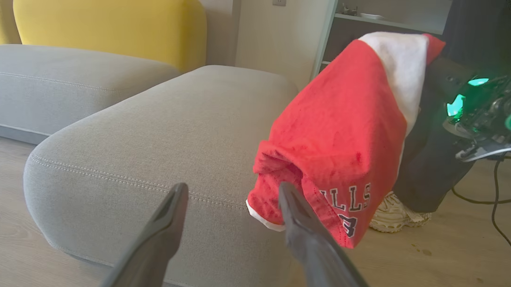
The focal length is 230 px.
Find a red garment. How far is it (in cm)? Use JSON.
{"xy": [332, 148], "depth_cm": 16.0}
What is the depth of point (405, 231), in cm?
84.9
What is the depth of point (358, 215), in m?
0.16
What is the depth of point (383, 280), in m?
0.67
